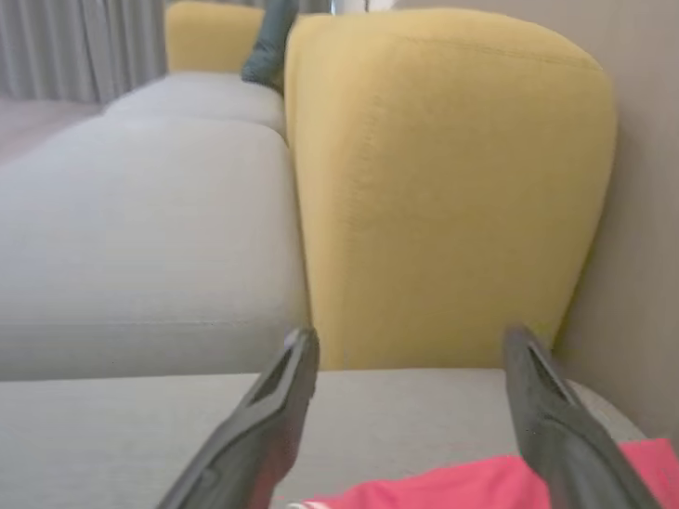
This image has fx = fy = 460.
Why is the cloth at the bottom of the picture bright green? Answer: The cloth at the bottom is actually a pinkish red, not green.
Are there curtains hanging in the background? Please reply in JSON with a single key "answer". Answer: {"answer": "yes"}
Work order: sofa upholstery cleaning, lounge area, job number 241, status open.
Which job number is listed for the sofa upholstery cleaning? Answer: Job number 241
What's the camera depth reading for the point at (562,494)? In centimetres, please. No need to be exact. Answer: The picture puts the point at (562,494) at a depth of 7 cm.
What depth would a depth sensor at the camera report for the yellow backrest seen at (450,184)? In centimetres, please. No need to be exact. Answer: The estimated depth of the yellow backrest seen at (450,184) from the camera is 44 cm.
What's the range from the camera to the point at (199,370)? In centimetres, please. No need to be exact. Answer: From where the picture was taken, the point at (199,370) is about 55 cm away.
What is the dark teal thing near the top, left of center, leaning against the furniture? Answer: A throw pillow
